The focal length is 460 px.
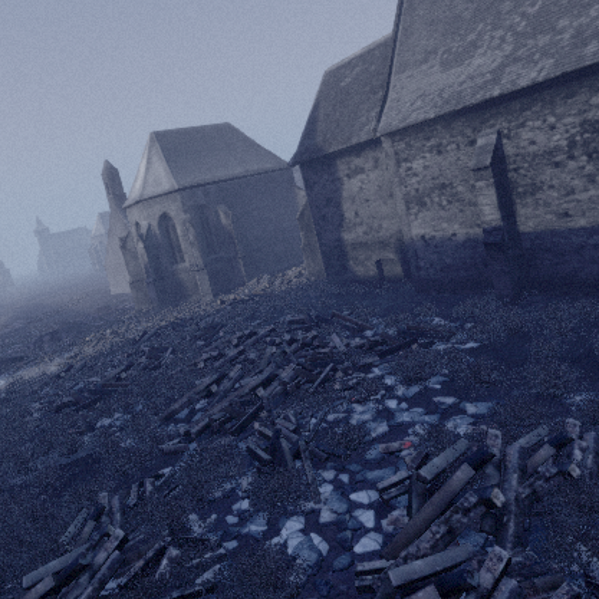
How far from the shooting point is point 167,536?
8389 mm

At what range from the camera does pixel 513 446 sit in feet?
26.7

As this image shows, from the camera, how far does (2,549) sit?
8598 millimetres

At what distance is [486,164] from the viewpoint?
606 inches

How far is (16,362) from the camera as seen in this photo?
2337 cm

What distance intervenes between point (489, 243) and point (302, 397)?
8.57 metres

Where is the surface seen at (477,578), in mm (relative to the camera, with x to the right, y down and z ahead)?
(1991, 3130, 5937)

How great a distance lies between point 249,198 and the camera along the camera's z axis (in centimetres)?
3238

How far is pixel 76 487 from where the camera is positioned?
398 inches

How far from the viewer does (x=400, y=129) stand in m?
17.9

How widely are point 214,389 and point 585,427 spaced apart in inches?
347

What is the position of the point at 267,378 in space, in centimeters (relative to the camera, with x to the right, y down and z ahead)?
(-95, 213, 1325)

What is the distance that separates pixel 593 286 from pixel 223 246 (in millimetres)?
21563

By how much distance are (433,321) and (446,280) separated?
11.1 ft

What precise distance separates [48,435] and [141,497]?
5.36m

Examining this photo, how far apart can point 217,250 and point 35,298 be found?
5208 centimetres

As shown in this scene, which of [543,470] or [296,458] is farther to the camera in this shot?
[296,458]

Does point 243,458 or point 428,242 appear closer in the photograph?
point 243,458

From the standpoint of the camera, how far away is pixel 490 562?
6.24m

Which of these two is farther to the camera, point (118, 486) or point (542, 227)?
point (542, 227)

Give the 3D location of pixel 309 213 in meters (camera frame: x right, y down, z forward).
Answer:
(0.53, -5.36, 27.68)

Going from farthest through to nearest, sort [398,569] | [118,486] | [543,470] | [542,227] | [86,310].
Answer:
[86,310], [542,227], [118,486], [543,470], [398,569]

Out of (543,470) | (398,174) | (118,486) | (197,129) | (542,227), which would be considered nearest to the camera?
(543,470)
